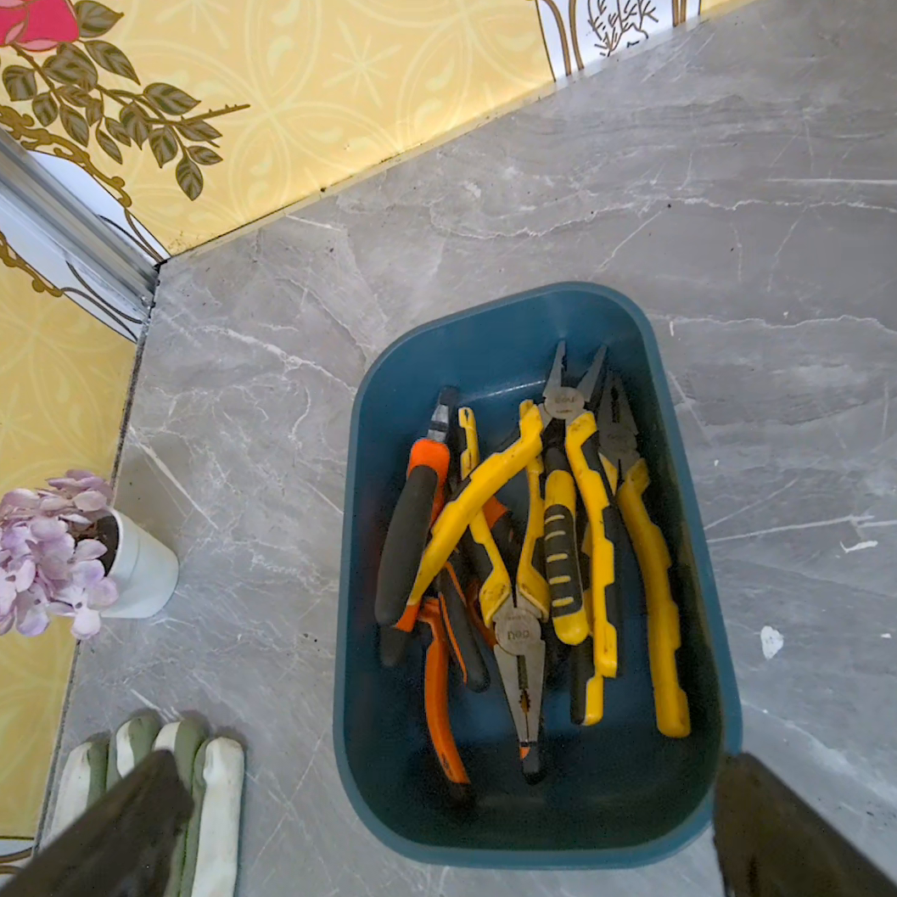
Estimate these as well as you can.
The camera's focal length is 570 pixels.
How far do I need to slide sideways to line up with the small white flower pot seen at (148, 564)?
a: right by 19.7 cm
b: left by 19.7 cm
b

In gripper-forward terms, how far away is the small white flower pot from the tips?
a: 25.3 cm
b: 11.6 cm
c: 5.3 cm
a

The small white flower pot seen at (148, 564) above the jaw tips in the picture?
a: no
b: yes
b

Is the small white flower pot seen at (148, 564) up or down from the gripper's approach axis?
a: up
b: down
b

